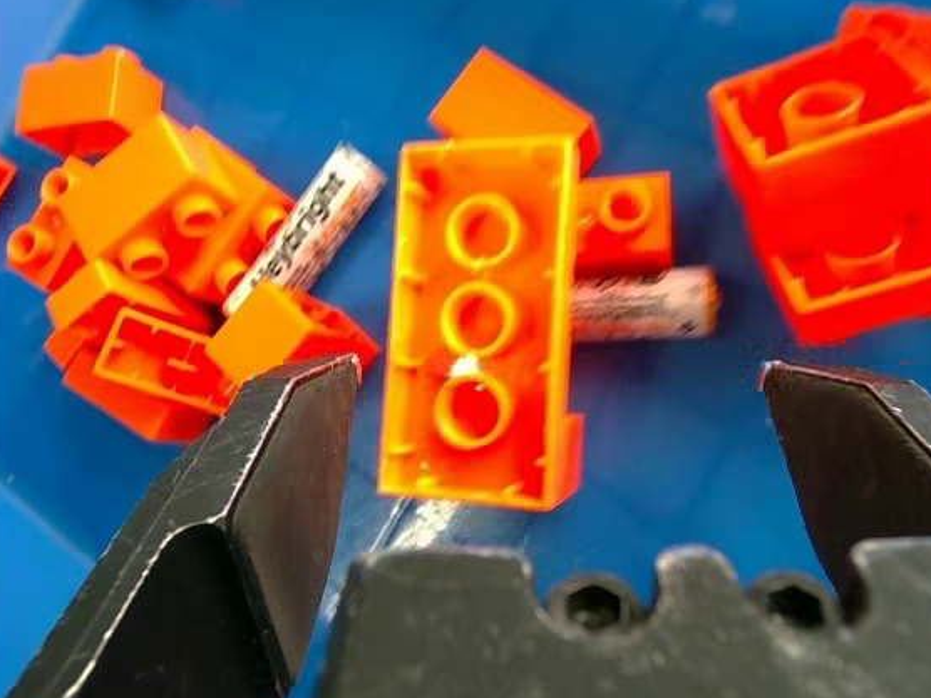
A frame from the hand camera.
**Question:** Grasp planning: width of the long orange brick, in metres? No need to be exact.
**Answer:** 0.03 m

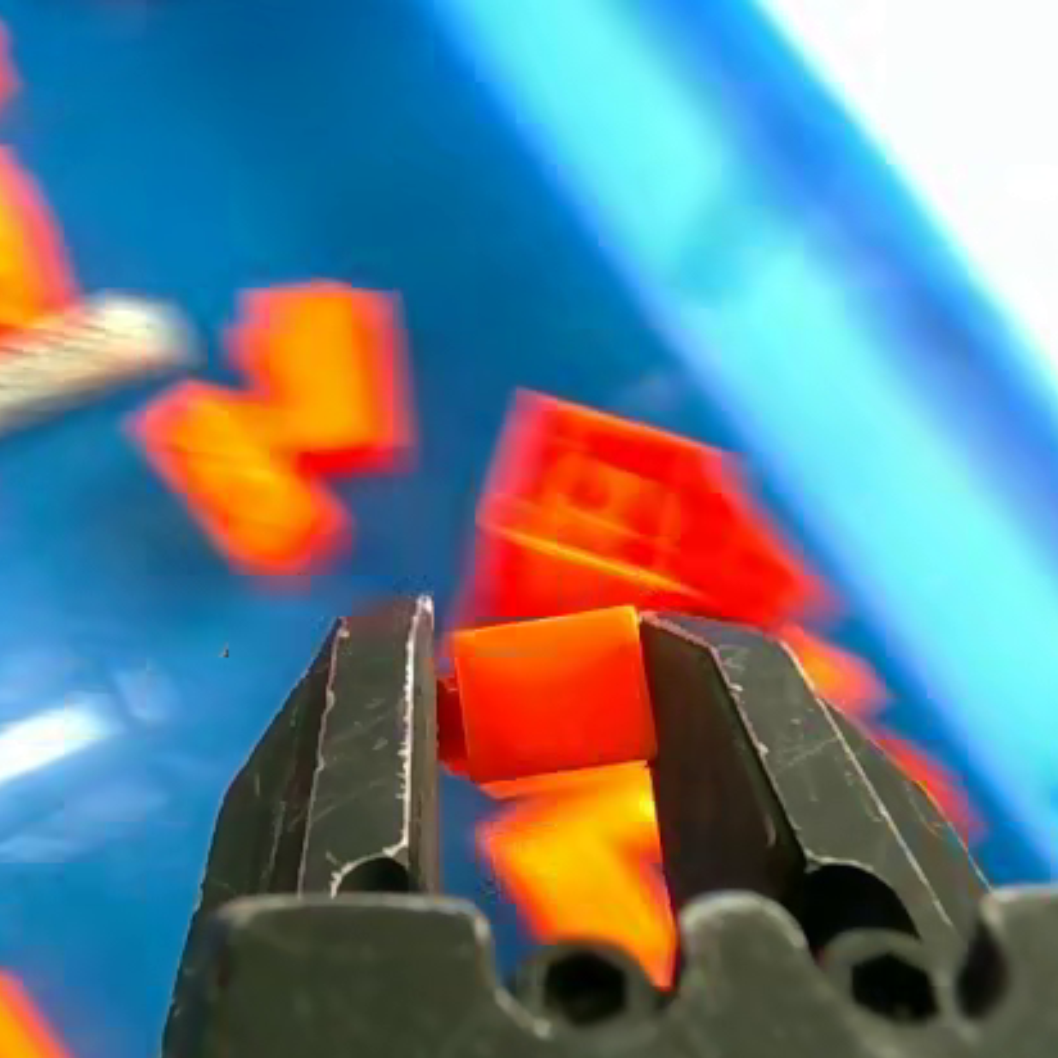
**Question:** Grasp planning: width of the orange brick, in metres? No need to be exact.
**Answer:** 0.02 m

